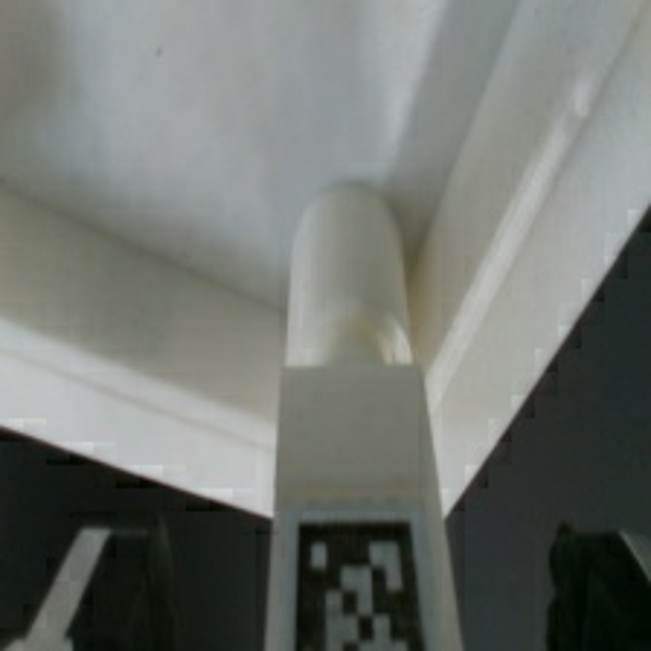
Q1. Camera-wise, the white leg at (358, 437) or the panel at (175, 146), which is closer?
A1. The white leg

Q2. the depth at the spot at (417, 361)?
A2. 12.5 cm

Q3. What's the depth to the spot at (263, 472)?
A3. 13.7 cm

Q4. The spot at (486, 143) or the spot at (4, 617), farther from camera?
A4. The spot at (4, 617)

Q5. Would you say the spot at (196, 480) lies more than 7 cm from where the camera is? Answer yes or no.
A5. Yes

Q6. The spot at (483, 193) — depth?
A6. 10.6 cm

